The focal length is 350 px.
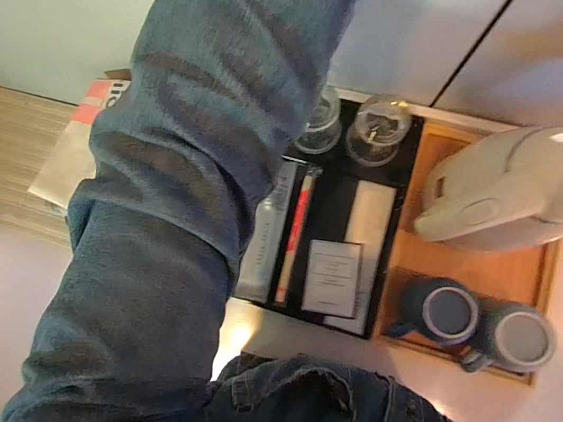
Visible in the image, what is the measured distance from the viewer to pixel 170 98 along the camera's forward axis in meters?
0.172

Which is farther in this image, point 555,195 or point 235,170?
point 555,195

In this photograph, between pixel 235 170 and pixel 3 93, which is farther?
pixel 3 93

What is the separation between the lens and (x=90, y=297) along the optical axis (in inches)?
6.44

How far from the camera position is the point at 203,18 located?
173mm

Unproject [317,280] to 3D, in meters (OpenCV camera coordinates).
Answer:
(0.052, 0.101, 0.510)

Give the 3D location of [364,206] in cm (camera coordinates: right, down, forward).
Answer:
(12.1, -0.7, 51.7)

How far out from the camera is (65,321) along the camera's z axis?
0.535 ft

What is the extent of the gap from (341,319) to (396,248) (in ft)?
0.419

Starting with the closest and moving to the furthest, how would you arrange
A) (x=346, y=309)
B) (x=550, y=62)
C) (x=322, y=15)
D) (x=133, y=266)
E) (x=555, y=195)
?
(x=133, y=266) → (x=322, y=15) → (x=555, y=195) → (x=550, y=62) → (x=346, y=309)

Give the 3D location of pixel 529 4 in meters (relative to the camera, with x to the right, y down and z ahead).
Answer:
(0.215, -0.179, 0.306)

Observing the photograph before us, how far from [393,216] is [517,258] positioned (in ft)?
0.615

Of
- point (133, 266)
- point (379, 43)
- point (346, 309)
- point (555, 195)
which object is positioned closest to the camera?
point (133, 266)

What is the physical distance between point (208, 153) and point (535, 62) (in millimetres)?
377

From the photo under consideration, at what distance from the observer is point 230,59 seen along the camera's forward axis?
6.96 inches

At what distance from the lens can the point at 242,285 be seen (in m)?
0.514

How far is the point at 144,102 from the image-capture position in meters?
0.170

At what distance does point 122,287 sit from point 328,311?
382 millimetres

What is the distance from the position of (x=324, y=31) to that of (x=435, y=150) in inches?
14.99

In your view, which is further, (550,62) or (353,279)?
(353,279)

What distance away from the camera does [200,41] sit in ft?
0.570

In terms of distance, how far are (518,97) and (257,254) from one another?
391 mm

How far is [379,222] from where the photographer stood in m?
0.511
